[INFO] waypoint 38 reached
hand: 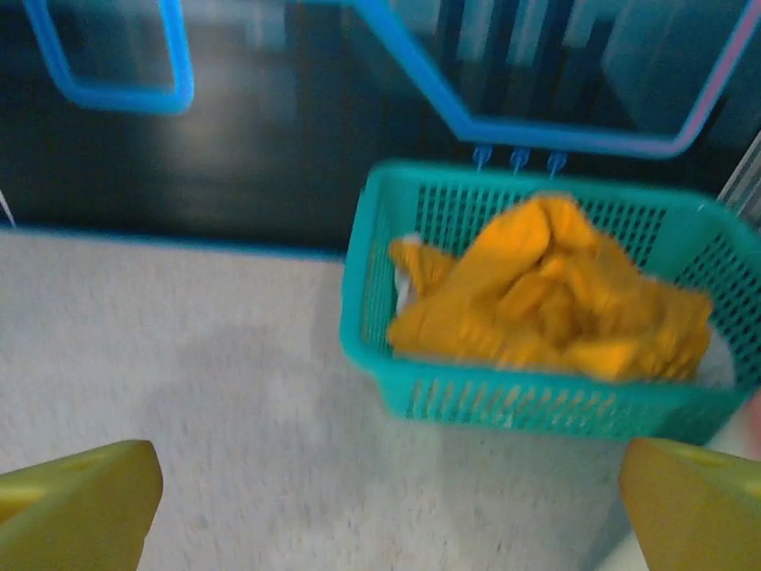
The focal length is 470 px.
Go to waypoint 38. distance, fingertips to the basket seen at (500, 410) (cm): 25
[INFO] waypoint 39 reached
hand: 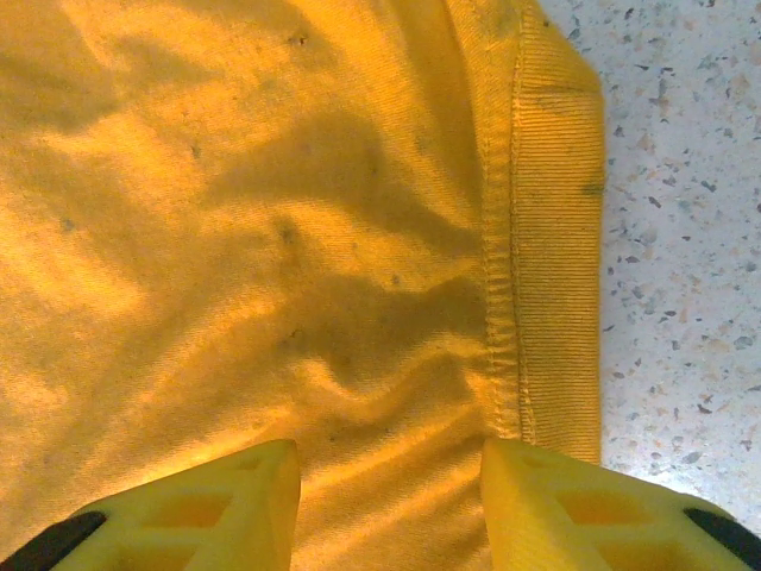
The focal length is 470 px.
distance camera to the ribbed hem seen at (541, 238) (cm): 11
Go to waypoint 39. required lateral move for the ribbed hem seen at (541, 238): right
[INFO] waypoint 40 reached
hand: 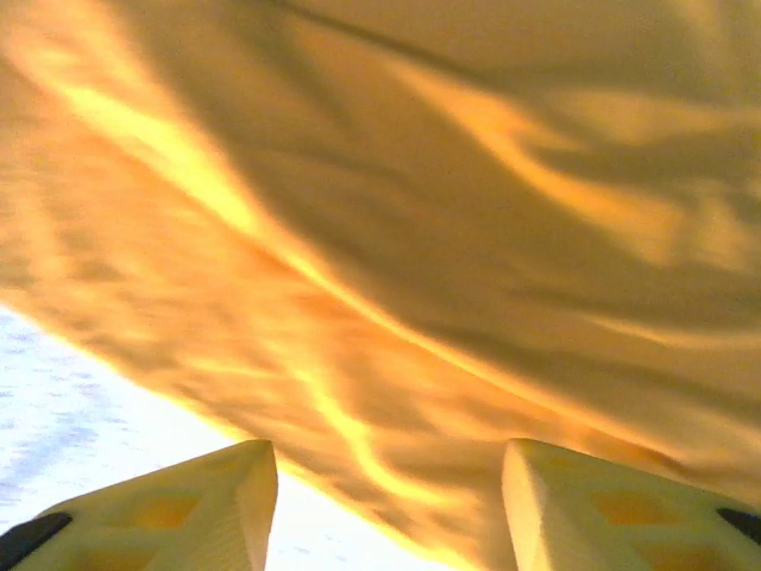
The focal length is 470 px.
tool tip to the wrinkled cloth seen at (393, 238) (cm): 11
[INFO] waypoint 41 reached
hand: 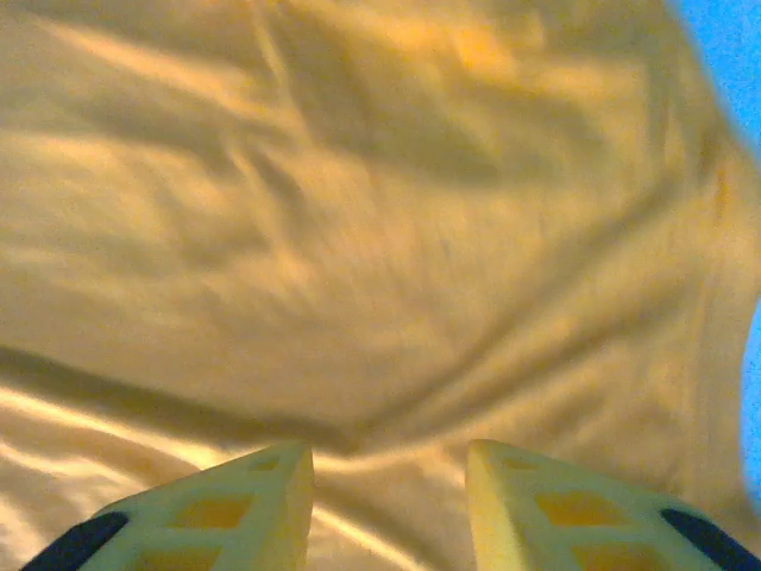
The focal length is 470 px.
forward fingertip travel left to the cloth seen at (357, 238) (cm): 13
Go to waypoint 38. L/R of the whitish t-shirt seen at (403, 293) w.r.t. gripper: right
